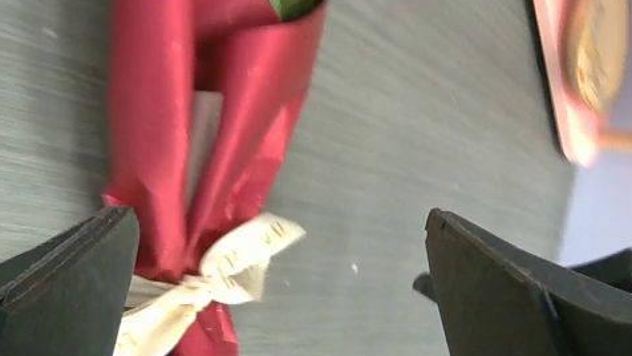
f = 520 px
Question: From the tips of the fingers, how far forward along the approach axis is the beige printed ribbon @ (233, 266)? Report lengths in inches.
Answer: Around 2.4 in forward.

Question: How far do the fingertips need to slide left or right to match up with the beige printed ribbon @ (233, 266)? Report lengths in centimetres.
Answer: It's 3.0 cm left.

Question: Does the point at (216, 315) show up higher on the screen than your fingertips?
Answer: No.

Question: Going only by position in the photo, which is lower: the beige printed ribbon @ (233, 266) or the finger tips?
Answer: The beige printed ribbon @ (233, 266) is lower in the photo.

